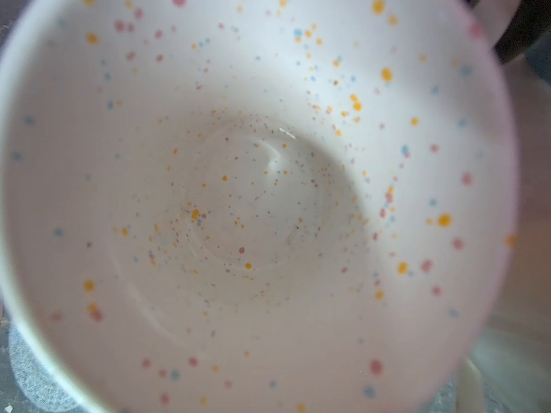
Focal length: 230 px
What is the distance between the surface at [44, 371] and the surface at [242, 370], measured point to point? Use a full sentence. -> The distance separating the surface at [44, 371] and the surface at [242, 370] is roughly 25.9 cm.
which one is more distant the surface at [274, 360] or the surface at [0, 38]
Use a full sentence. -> Of the surface at [274, 360] and the surface at [0, 38], the one with the larger depth is the surface at [0, 38].
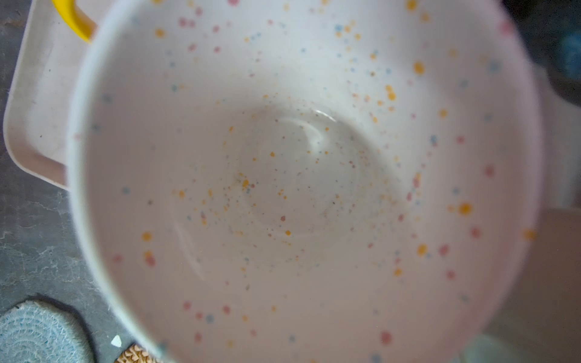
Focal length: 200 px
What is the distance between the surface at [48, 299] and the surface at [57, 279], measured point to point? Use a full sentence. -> The distance separating the surface at [48, 299] and the surface at [57, 279] is roughly 1.8 cm.
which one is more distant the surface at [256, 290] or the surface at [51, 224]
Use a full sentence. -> Of the surface at [256, 290] and the surface at [51, 224], the one with the larger depth is the surface at [51, 224].
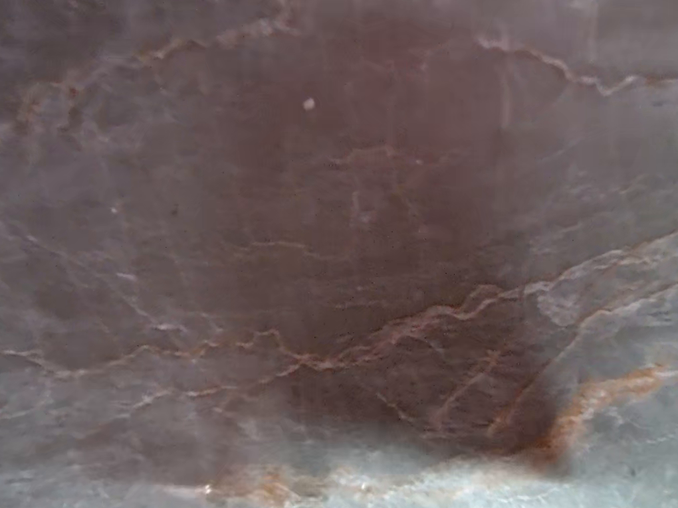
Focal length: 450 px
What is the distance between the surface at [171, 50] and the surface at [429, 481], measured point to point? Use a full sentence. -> The distance separating the surface at [171, 50] and the surface at [429, 481] is roughly 10.8 cm.
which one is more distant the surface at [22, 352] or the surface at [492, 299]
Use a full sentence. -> Of the surface at [22, 352] and the surface at [492, 299], the one with the larger depth is the surface at [22, 352].
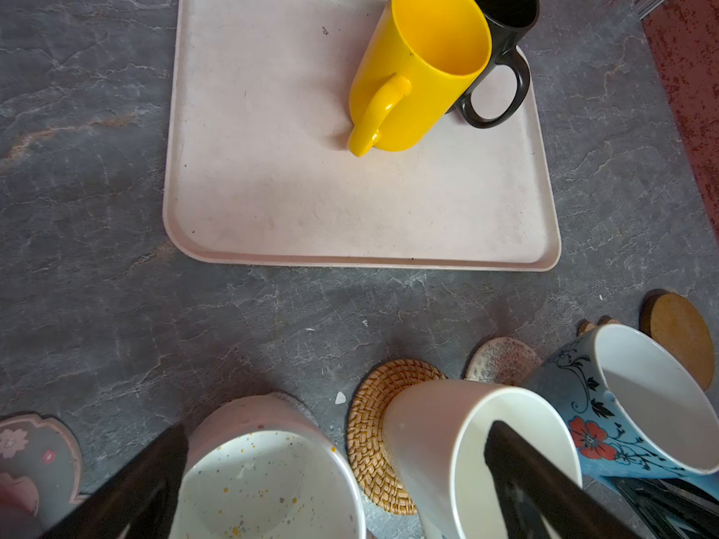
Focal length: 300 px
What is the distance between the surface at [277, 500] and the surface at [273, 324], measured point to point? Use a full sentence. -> The distance separating the surface at [277, 500] and the surface at [273, 324] is roughly 10.8 cm.
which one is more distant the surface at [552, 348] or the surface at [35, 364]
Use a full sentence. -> Of the surface at [552, 348] and the surface at [35, 364], the one with the larger depth is the surface at [552, 348].
